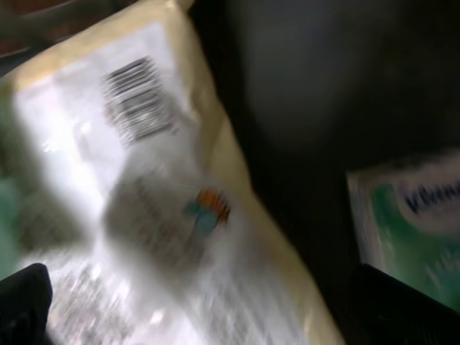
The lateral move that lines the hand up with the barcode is 0.021 m to the left.
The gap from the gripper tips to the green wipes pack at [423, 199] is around 0.099 m.
